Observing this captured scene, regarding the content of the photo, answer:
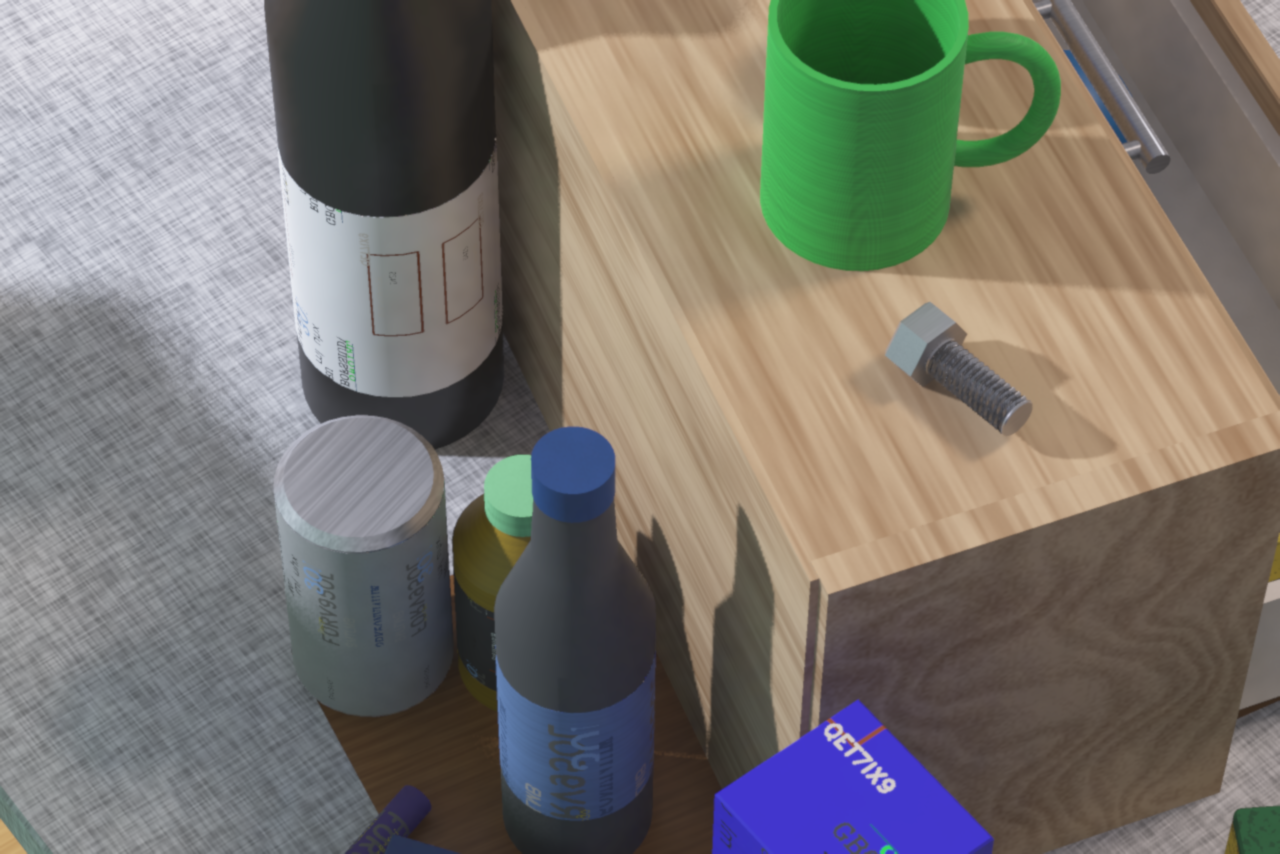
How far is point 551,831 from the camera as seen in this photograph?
1.52 m

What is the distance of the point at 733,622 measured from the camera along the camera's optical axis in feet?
4.81

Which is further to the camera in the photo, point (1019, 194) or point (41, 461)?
point (41, 461)

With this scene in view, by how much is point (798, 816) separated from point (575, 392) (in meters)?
0.34

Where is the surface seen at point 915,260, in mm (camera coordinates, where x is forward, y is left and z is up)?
(1433, -101, 61)

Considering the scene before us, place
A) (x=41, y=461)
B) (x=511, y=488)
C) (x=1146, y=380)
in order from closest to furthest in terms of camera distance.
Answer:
(x=1146, y=380)
(x=511, y=488)
(x=41, y=461)

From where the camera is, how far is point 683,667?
156.7 cm

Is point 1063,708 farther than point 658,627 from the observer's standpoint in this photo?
No

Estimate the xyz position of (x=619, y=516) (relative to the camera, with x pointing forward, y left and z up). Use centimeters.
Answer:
(159.7, 0.8, -3.7)

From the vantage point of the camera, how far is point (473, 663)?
61.86 inches

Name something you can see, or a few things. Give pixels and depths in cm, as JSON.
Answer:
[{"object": "mug", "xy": [882, 140], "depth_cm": 137.4}, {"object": "bottle", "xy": [575, 664], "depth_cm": 142.8}]

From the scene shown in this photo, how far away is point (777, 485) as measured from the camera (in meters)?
1.37

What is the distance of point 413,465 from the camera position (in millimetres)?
1511

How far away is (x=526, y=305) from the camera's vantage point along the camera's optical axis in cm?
164.7

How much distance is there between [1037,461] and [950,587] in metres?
0.06

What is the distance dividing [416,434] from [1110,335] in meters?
0.28

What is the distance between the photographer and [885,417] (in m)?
1.39

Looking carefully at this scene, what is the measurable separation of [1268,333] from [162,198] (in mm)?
495
